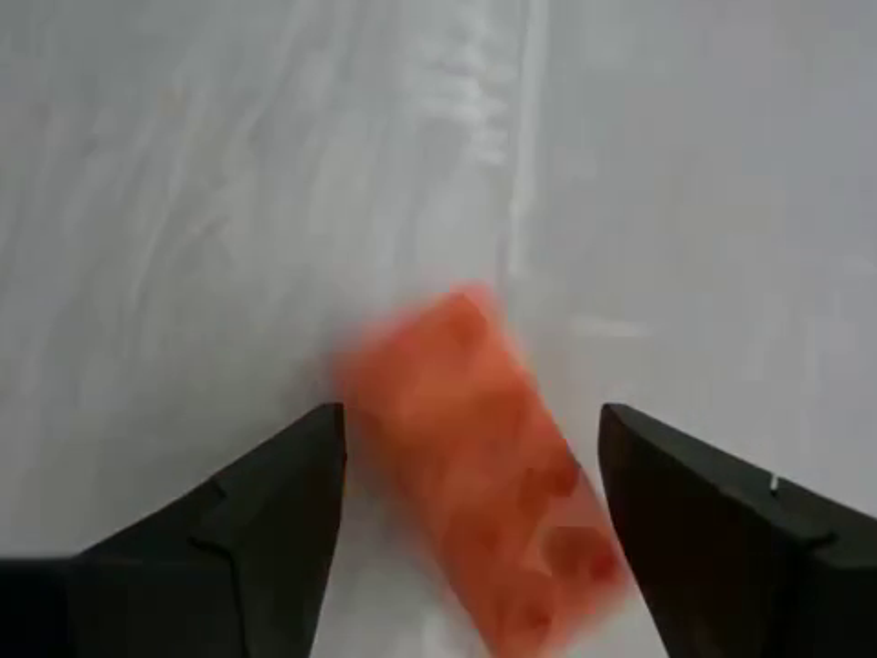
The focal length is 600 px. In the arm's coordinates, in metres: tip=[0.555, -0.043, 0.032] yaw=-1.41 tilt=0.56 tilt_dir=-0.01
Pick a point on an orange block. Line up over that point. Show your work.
Orange block: pixel (446, 410)
Where the gripper would land: (473, 433)
Offset right in the image ≈ -0.005 m
Offset up in the image ≈ 0.004 m
Image right, in the arm's axes = (cos(yaw), sin(yaw)) = (cos(-1.41), sin(-1.41)) = (0.160, -0.987)
Image up, in the arm's axes = (-sin(yaw), cos(yaw)) = (0.987, 0.160)
Move = offset right × image right + offset up × image up = -0.005 × (0.160, -0.987) + 0.004 × (0.987, 0.160) = (0.003, 0.006) m
Target = tip + move = (0.555, -0.043) + (0.003, 0.006) = (0.558, -0.037) m
Length of the move = √(0.003² + 0.006²) = 0.007 m
Lined up before the move (within 0.02 m)? 0.007 < 0.02, so yes
